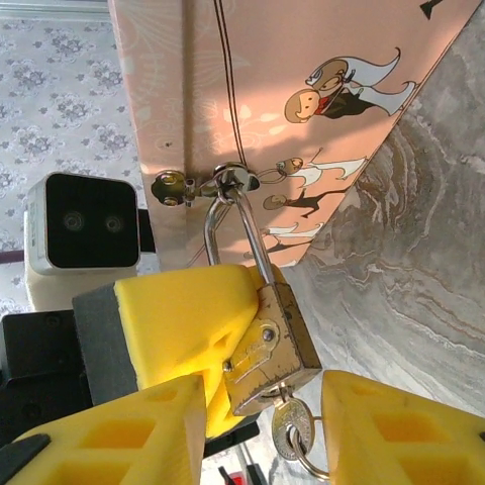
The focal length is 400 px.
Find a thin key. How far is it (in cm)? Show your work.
Position in the image: (293, 413)
Edge pixels: (272, 428), (314, 428)
Span in the image = 314 − 272 = 42 px
True span ≈ 1.0 cm
Distance = focal length × true span ÷ span in the image = 400 × 1.0 ÷ 42 = 9.5 cm
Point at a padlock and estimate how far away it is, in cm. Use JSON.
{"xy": [273, 361], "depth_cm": 9.9}
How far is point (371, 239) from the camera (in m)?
0.158
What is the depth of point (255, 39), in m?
0.090
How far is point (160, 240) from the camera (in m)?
0.160
